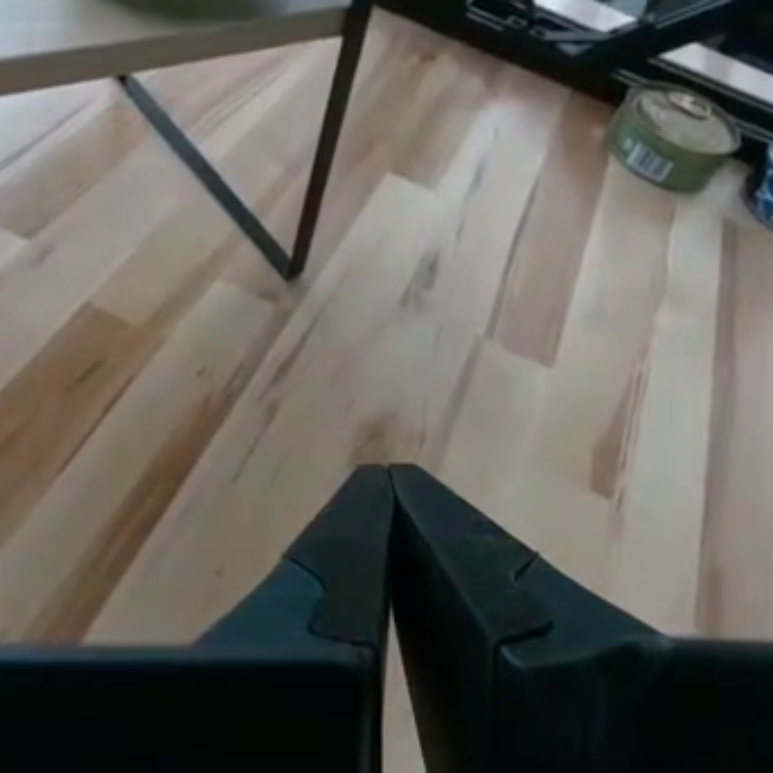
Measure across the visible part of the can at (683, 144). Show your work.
Real span: about 8.1 cm
Opposite edges: (622, 104), (717, 167)
Apparent span = sqrt((717 - 622)^2 + (167 - 104)^2) = 114 px
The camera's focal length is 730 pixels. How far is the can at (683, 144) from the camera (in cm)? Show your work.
Distance = focal length * real span / apparent span = 730 * 8.1 / 114 = 51.9 cm
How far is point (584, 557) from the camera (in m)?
0.319
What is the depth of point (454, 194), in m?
0.462
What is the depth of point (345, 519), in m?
0.084
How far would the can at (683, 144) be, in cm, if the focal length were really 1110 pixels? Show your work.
Distance = focal length * real span / apparent span = 1110 * 8.1 / 114 = 78.9 cm
